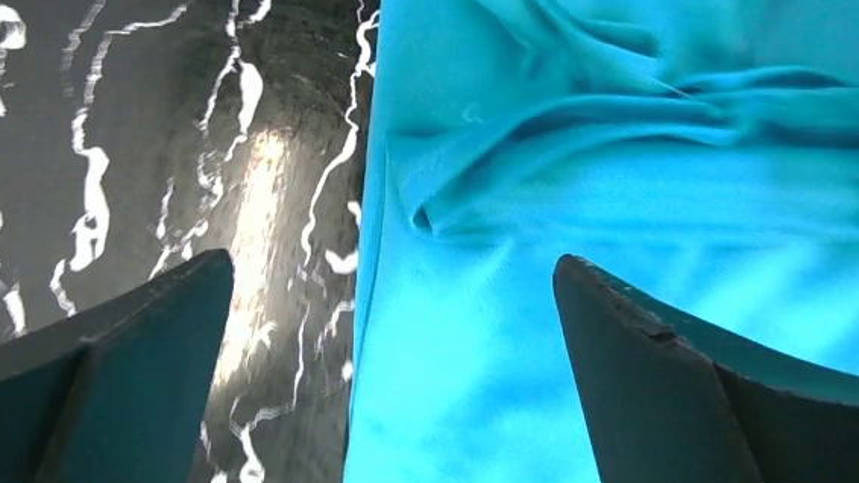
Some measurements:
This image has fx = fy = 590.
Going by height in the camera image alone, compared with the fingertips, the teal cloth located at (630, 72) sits higher.
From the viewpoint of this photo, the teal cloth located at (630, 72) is 19.9 centimeters away.
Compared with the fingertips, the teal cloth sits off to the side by 7.9 centimeters right.
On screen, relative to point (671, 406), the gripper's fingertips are higher.
